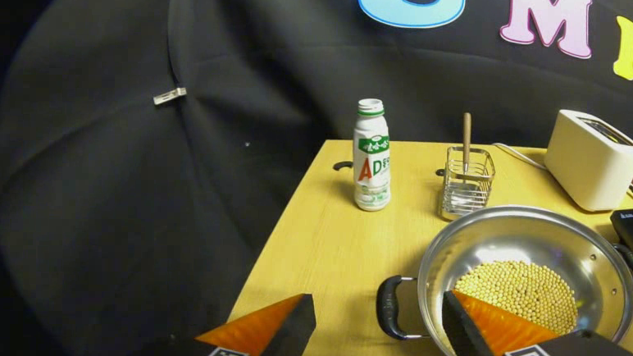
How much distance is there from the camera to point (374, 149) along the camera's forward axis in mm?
364

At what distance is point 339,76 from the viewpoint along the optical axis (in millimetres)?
633

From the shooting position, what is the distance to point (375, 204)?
0.415 metres

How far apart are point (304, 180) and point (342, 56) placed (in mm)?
370

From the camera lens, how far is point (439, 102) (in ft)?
2.122

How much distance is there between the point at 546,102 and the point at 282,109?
0.800m

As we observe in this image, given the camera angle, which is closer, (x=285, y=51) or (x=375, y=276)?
(x=375, y=276)

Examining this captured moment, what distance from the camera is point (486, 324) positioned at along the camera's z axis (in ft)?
0.273

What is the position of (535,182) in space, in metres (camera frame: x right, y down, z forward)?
(0.462, 0.011, 0.429)

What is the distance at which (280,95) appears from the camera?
2.212 feet

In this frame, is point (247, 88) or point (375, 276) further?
point (247, 88)

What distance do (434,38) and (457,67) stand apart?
11.1cm

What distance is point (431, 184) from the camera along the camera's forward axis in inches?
18.61

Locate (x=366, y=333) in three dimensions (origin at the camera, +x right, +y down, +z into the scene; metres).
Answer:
(0.042, 0.191, 0.238)

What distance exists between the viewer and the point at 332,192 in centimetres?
48.2

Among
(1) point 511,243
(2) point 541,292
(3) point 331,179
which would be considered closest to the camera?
(2) point 541,292

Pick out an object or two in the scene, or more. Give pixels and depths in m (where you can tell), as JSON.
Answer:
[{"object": "wooden table", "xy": [336, 264], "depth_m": 0.335}, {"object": "white bottle", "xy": [371, 154], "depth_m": 0.368}, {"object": "white toaster", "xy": [591, 159], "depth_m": 0.288}, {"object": "wire basket", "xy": [467, 184]}, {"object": "steel pot", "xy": [520, 238], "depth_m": 0.264}]

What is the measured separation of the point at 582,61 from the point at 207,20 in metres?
1.145
